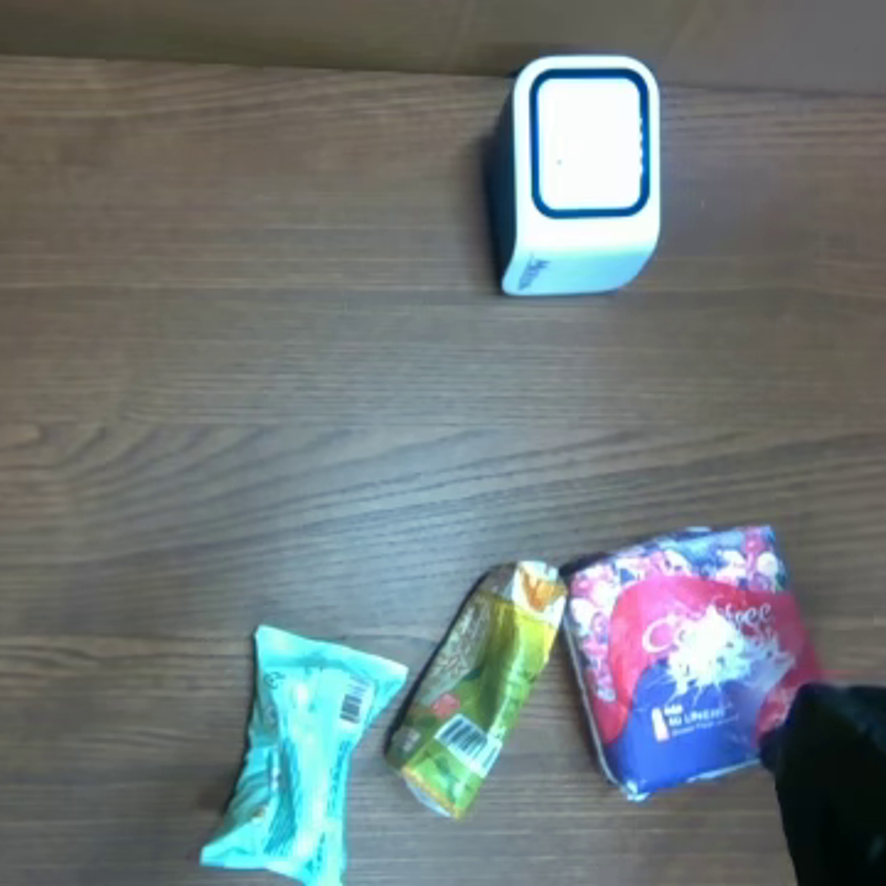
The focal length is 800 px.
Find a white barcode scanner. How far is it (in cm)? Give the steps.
Location: (574, 148)
Opposite edges: (572, 57), (572, 294)
Size in the image = 294 − 57 = 237 px
True size ≈ 13.8 cm
Distance = focal length × true size / size in the image = 800 × 13.8 / 237 = 46.6 cm
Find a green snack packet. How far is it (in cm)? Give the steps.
Location: (493, 655)
Opposite edges: (418, 798), (539, 564)
Size in the image = √((539 − 418)² + (798 − 564)²) = 263 px
True size ≈ 13.6 cm
Distance = focal length × true size / size in the image = 800 × 13.6 / 263 = 41.4 cm
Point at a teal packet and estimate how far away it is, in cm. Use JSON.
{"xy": [328, 687], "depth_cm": 43.1}
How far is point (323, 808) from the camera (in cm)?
41.1
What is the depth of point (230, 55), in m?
0.54
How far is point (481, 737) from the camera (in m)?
0.40
